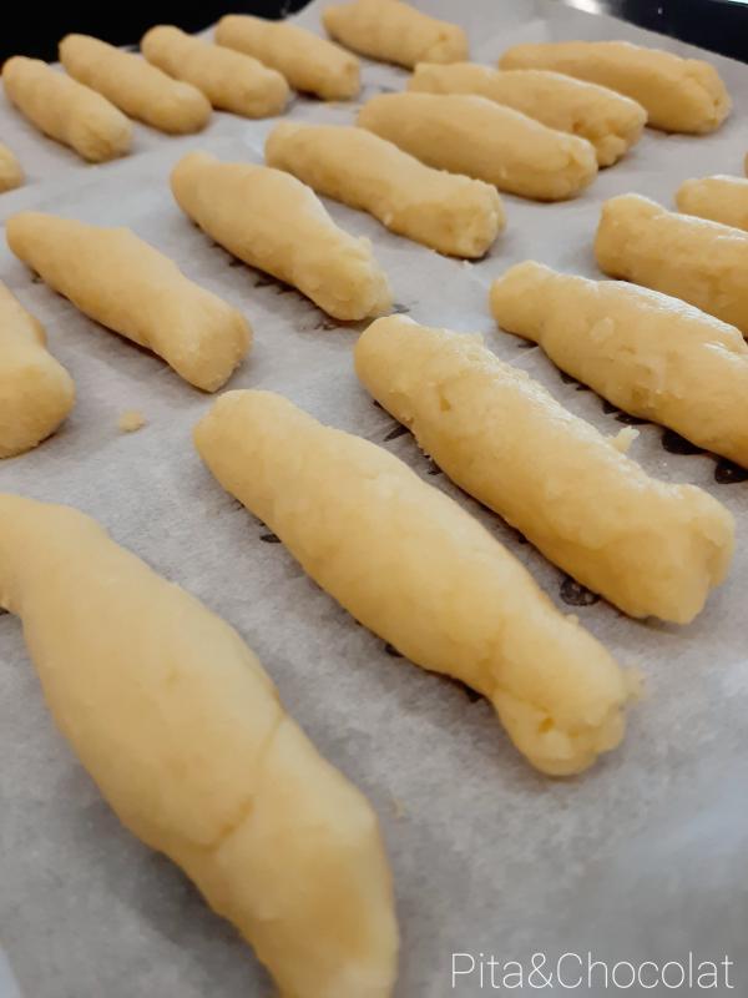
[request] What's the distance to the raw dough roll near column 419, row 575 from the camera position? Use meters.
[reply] about 0.211 meters
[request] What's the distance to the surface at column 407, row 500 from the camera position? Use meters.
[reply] about 0.221 meters
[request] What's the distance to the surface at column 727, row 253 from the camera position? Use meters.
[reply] about 0.275 meters
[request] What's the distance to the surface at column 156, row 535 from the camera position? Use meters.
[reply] about 0.242 meters
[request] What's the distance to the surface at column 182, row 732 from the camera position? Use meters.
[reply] about 0.189 meters
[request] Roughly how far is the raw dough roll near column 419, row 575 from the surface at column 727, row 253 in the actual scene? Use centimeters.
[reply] about 10.7 centimeters
